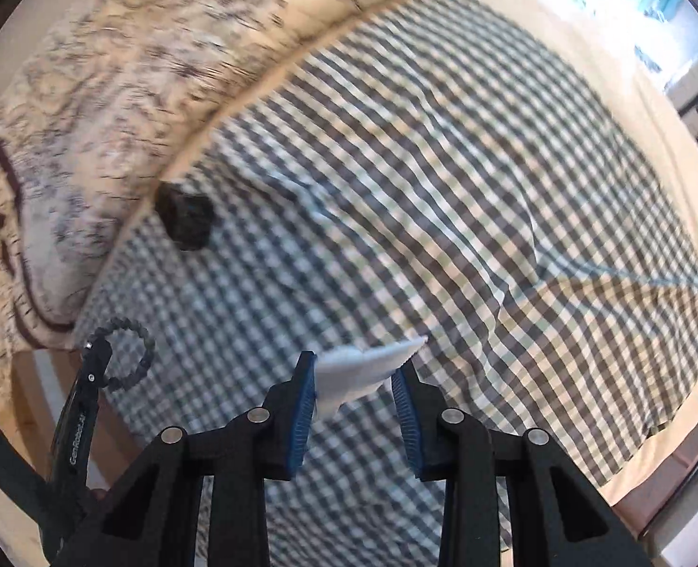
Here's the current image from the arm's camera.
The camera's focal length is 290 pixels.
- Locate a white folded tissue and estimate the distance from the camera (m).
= [355, 370], 0.129m
